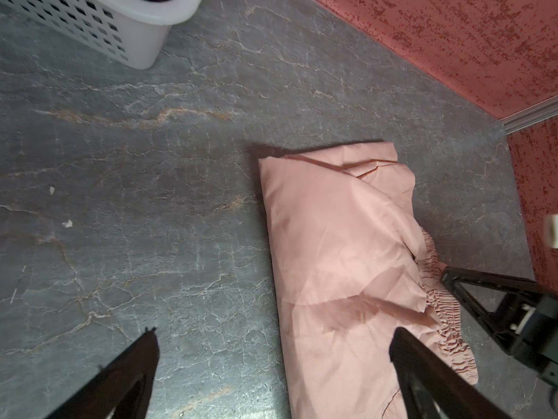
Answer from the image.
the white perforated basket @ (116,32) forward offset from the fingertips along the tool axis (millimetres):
165
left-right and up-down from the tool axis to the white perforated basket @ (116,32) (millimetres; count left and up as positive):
[123, 120]
